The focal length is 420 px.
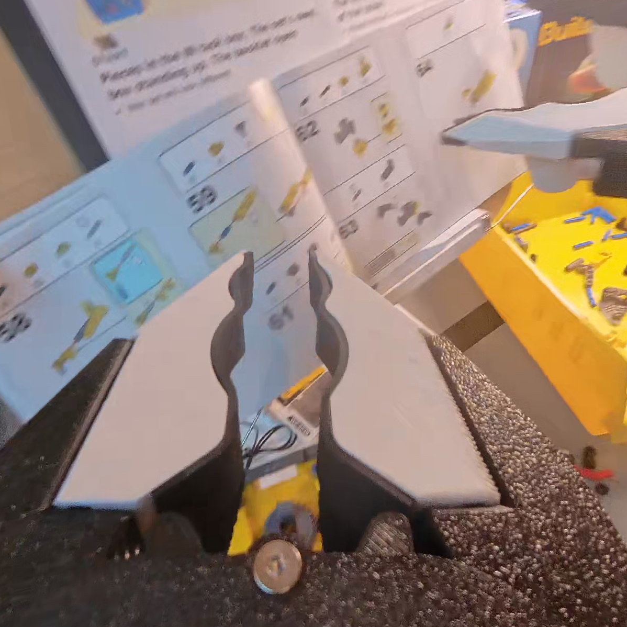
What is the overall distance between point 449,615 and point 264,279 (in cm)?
17.5

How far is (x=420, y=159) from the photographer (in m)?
0.271

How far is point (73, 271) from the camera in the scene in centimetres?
17.3

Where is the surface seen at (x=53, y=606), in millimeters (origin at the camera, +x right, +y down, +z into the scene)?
(-30, 33, 48)

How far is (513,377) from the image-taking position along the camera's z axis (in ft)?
1.297

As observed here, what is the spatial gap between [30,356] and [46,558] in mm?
144

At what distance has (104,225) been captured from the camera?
176 mm

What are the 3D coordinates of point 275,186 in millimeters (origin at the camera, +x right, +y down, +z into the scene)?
(-20, -65, 209)

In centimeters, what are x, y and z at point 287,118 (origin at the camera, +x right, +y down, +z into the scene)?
(-1.5, -10.4, 21.9)

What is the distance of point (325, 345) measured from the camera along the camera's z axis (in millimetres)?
108

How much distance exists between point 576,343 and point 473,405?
0.290m

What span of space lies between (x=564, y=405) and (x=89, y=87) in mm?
403

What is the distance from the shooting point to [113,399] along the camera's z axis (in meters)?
0.078

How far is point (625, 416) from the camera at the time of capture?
0.303 metres

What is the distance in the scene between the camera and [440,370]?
0.090m

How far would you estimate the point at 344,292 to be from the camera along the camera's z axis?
113 millimetres
